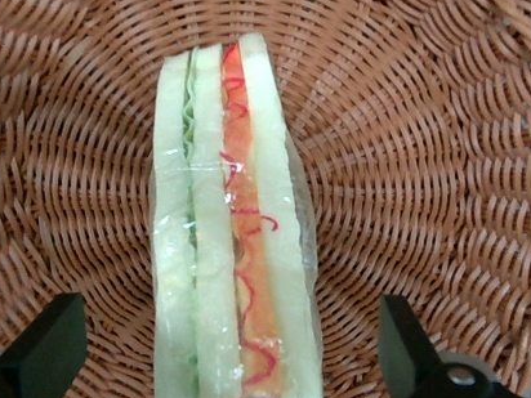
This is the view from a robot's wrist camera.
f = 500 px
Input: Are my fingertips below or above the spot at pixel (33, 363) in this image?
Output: In the image, the fingertips are above the spot at pixel (33, 363).
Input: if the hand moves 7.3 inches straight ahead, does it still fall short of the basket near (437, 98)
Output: No.
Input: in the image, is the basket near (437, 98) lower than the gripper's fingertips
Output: No.
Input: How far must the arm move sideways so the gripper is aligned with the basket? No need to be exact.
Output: Roughly 4 inches to the right.
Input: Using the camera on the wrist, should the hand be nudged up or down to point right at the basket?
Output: Nudge it up.
